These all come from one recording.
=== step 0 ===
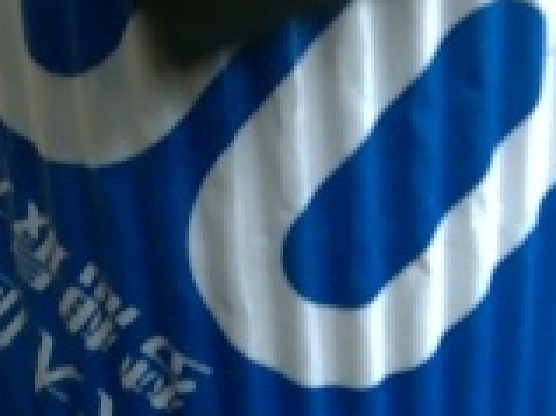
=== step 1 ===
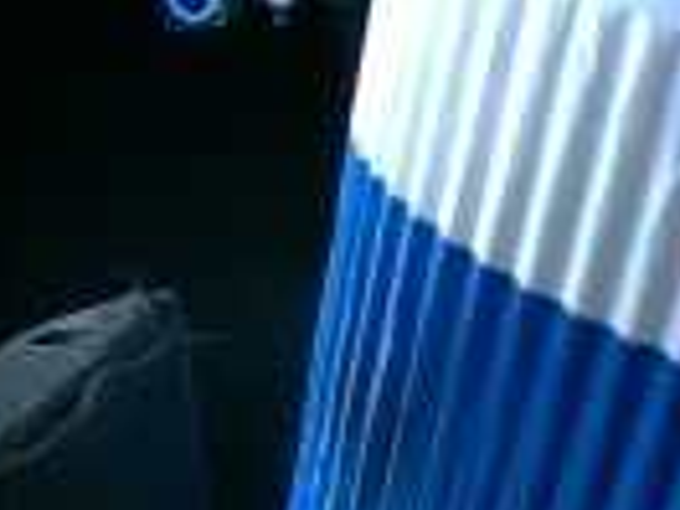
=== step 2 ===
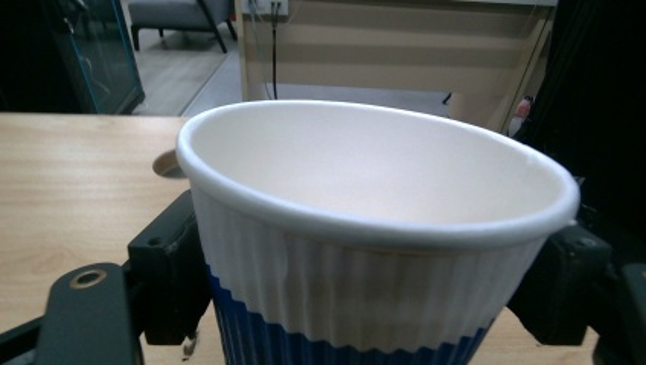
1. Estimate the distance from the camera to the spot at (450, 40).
The distance between the camera and the spot at (450, 40) comes out to 52.1 inches.
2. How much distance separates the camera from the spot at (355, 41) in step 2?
From where the picture was taken, the spot at (355, 41) in step 2 is about 51.7 inches away.
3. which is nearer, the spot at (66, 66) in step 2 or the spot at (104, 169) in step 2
Looking at the spot at (66, 66) in step 2 and the spot at (104, 169) in step 2, what sits nearer the lens is the spot at (104, 169) in step 2.
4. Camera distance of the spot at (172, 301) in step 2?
The distance between the lens and the spot at (172, 301) in step 2 is 2.7 inches.
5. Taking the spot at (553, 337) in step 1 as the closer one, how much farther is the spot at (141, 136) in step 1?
The range offset of the spot at (141, 136) in step 1 beyond the spot at (553, 337) in step 1 is 55.8 inches.
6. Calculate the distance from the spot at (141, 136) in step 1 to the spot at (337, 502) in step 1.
A string stretched from the spot at (141, 136) in step 1 to the spot at (337, 502) in step 1 would measure 56.2 inches.
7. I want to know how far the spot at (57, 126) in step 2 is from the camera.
The camera sees the spot at (57, 126) in step 2 at a depth of 12.0 inches.
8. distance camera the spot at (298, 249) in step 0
The spot at (298, 249) in step 0 has a depth from the camera of 2.0 inches.
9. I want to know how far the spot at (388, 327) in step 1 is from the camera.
The range from the camera to the spot at (388, 327) in step 1 is 3.0 inches.
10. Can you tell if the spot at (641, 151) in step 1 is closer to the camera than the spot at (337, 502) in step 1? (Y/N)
Y
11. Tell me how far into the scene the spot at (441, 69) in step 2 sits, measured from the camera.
The z-distance from the camera to the spot at (441, 69) in step 2 is 54.8 inches.
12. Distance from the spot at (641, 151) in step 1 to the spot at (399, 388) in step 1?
The vector from the spot at (399, 388) in step 1 to the spot at (641, 151) in step 1 has a length of 1.0 inches.
